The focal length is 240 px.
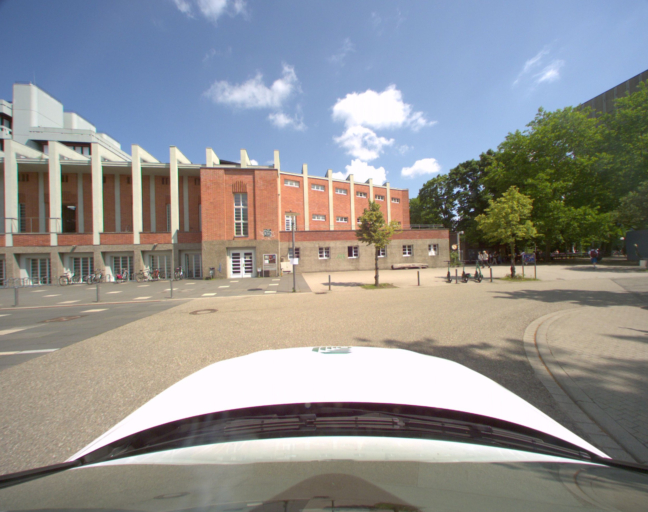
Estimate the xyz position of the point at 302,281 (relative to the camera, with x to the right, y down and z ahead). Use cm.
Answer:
(-172, 179, 1606)

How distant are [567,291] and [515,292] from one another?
1.92m

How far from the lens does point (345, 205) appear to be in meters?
29.4

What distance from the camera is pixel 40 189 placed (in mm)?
21666

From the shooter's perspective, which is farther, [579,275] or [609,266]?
[609,266]

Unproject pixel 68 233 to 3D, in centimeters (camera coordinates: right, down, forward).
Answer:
(-2513, -200, 2344)

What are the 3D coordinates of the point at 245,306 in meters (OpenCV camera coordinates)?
(-2.84, 1.77, 8.32)

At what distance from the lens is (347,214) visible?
2946cm

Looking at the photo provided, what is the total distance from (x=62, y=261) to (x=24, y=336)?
20959 millimetres

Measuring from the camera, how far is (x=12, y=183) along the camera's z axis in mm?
19207

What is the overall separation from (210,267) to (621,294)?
74.0 ft

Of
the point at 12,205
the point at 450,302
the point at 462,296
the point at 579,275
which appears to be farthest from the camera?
the point at 12,205

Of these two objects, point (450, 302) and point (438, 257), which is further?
point (438, 257)

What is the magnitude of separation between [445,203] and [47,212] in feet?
162

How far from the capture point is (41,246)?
19.4 meters

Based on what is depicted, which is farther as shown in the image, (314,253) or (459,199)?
(459,199)

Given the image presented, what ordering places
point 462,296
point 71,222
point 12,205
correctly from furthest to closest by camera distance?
point 71,222
point 12,205
point 462,296

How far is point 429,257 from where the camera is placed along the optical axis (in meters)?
25.8

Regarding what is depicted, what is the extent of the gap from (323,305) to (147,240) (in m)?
19.9

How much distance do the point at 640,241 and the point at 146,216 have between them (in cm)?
4419

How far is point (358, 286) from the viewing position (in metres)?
13.5

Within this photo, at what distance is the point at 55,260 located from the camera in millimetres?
19511

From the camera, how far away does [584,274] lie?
16283 mm
